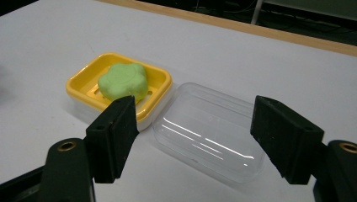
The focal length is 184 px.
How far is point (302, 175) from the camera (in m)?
0.070
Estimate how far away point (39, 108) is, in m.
0.265
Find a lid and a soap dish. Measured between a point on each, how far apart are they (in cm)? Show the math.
Lid: pixel (210, 130), depth ≈ 23.1 cm
Soap dish: pixel (84, 82), depth ≈ 26.6 cm
Gap in the image plane ≈ 18.9 cm
Depth gap = 26.6 - 23.1 = 3.5 cm
Total distance = sqrt(gap in the image plane^2 + depth gap^2) = sqrt(18.9^2 + 3.5^2) = 19.2 cm
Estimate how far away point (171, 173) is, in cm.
19.9
